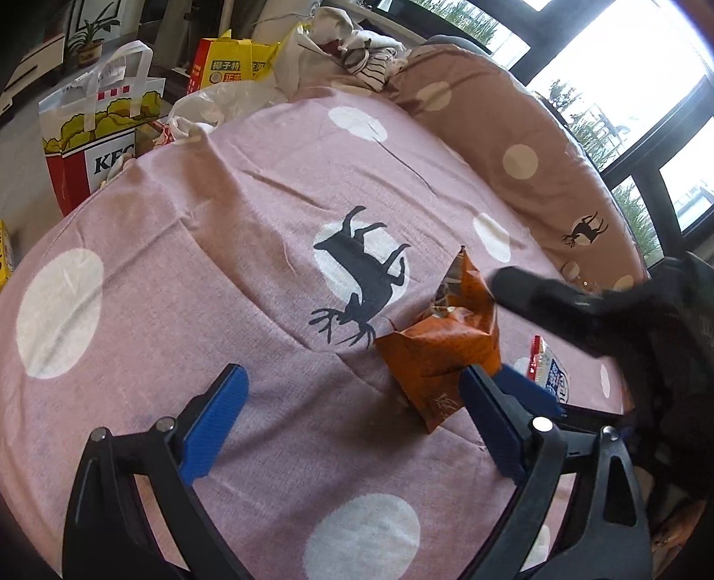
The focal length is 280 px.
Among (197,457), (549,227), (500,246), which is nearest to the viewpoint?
(197,457)

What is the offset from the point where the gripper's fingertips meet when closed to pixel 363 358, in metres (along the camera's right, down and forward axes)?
(0.003, 0.001, 0.013)

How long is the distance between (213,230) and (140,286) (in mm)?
49

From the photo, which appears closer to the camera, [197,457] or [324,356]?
[197,457]

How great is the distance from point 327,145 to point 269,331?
0.17 m

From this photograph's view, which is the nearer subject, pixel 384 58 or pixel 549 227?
pixel 384 58

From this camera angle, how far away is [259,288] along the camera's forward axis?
131 mm

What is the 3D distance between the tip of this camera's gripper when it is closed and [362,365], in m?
0.01

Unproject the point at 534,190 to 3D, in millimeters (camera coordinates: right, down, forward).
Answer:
(328, -188, 407)

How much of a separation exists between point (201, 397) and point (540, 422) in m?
0.11

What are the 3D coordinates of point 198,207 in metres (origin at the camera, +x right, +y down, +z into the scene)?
(-0.087, -0.046, 0.127)

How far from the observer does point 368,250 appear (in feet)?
0.60

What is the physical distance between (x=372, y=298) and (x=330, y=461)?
0.10m

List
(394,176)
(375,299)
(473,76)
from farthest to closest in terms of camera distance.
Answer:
(473,76), (394,176), (375,299)

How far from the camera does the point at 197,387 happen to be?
3.79 inches

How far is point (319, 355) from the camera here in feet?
0.43

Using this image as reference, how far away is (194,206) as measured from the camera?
12.6 centimetres

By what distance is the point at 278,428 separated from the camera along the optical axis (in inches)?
4.21

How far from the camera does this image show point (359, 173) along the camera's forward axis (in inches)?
8.49

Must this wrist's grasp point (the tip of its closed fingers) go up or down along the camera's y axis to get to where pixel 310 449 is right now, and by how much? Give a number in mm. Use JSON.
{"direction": "down", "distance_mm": 38}

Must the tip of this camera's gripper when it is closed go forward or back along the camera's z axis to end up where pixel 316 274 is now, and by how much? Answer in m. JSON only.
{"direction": "forward", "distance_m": 0.021}

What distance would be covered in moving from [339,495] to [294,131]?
26.1 cm

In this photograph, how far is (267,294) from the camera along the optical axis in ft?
0.43

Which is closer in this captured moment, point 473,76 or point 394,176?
point 394,176

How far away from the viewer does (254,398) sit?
0.351 feet

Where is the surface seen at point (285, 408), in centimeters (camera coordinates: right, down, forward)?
(-3.3, 5.3, 11.2)

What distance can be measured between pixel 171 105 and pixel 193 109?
1.943 feet
